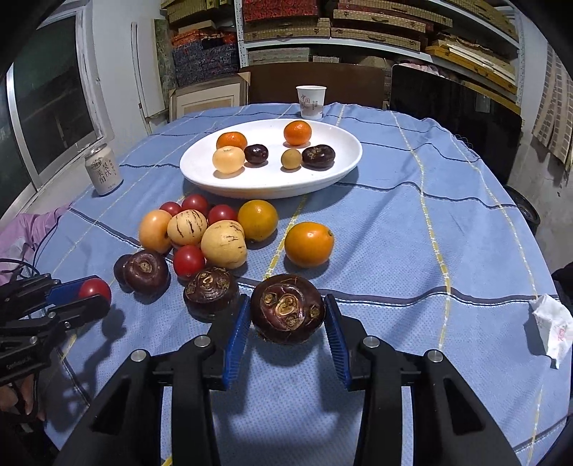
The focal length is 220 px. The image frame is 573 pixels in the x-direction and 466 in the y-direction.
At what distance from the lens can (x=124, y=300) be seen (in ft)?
0.54

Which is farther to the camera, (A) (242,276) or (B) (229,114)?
(B) (229,114)

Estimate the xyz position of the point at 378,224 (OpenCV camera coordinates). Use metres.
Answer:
(0.089, -0.019, 0.205)

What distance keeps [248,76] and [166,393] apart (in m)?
1.51

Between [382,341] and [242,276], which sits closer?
[382,341]

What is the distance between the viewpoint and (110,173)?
0.30 metres

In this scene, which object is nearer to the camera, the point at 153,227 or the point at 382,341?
the point at 382,341

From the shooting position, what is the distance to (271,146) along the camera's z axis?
34.4 cm

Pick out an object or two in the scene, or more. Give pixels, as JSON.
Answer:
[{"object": "dark brown water chestnut", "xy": [287, 308]}, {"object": "crumpled tissue", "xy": [552, 326]}]

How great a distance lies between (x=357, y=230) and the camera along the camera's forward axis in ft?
0.69

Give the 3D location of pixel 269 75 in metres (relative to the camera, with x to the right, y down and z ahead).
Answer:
(-0.117, -1.050, 1.070)

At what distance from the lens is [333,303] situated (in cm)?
11.1

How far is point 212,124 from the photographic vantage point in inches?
20.01

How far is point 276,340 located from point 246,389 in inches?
1.86

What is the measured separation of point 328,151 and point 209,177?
163 millimetres

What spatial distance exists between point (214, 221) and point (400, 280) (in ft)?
0.57

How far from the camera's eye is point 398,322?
141 millimetres

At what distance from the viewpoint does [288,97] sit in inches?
44.97
